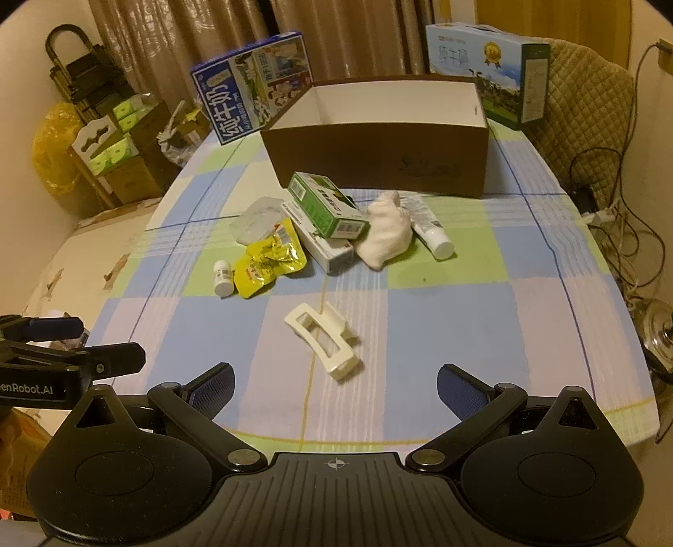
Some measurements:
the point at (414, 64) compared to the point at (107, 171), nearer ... the point at (107, 171)
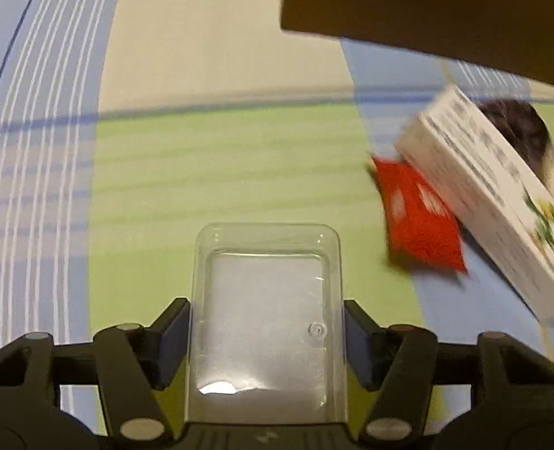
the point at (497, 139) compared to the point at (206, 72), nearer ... the point at (497, 139)
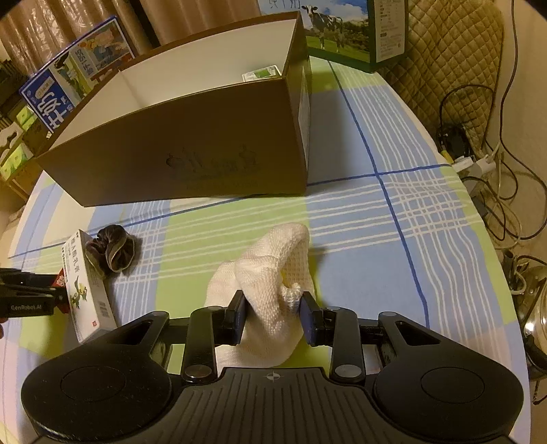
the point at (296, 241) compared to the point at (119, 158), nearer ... the point at (296, 241)
